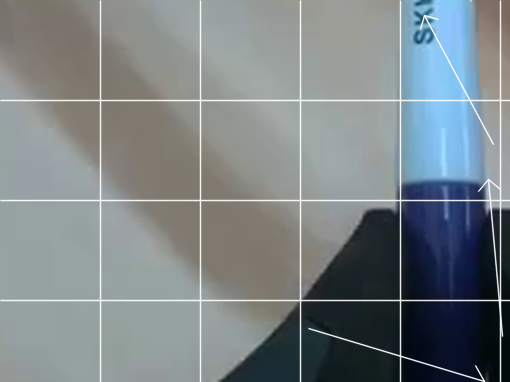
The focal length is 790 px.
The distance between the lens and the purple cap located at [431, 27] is 10.2 centimetres.
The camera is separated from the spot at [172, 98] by 22.8 centimetres.
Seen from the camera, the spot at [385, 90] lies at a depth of 21.9 centimetres.
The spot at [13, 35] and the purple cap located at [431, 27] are 16.7 centimetres apart.
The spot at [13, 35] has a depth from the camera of 23.7 centimetres.
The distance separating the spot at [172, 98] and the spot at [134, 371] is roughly 7.4 centimetres.
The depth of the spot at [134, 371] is 21.6 centimetres.
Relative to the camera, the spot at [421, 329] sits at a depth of 9.2 centimetres.
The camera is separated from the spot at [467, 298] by 9.2 centimetres.
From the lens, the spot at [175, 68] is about 22.9 centimetres away.
